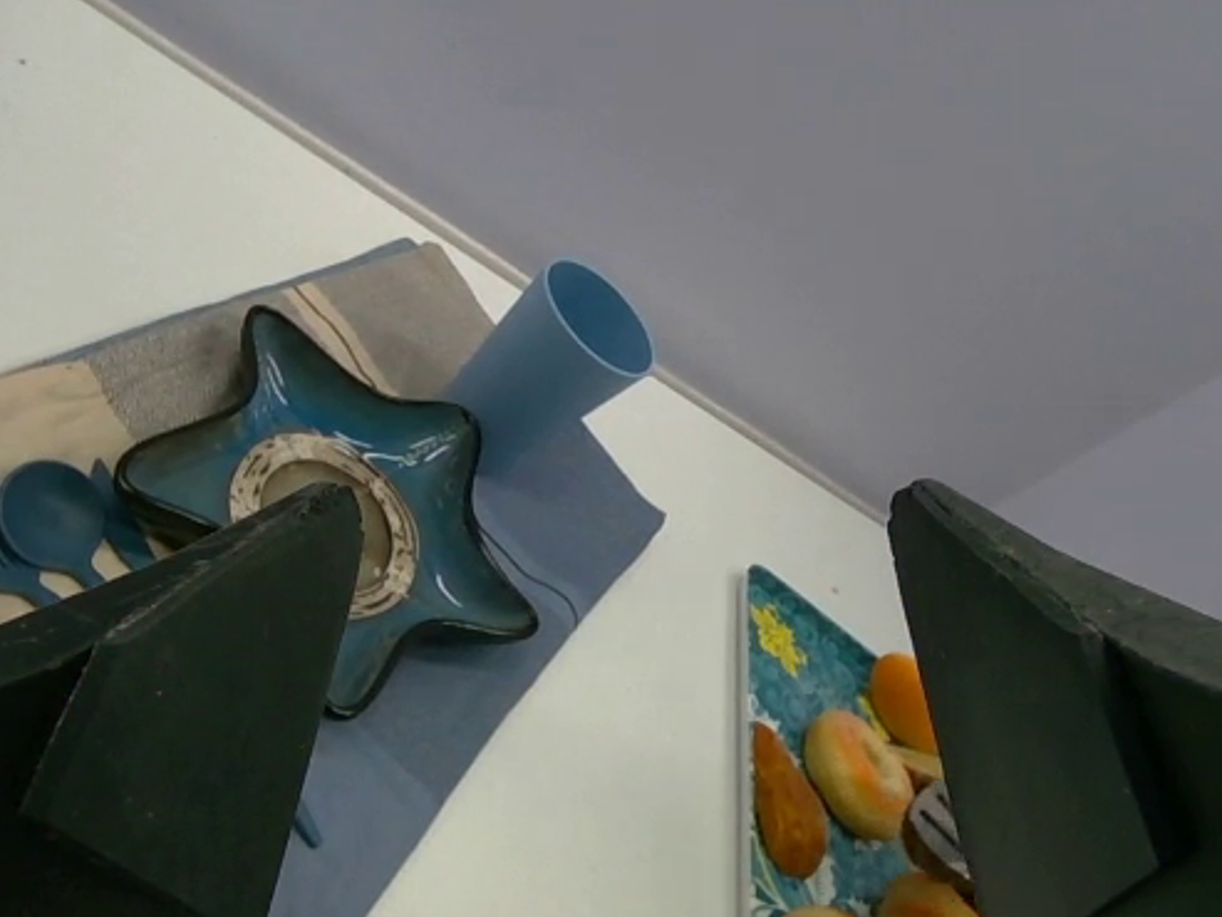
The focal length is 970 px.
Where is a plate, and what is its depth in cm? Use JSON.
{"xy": [306, 422], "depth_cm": 50.5}
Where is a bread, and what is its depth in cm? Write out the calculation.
Location: (791, 816)
Edges: (774, 731), (803, 874)
Size in pixels = √((803 − 774)² + (874 − 731)²) = 146 px
Real size ≈ 9.0 cm
Distance = focal length × real size ÷ size in pixels = 970 × 9.0 ÷ 146 = 59.8 cm
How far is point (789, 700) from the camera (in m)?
0.708
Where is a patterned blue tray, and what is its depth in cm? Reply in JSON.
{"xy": [809, 667], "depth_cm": 75.5}
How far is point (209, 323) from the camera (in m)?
0.495
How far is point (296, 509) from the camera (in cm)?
12.9
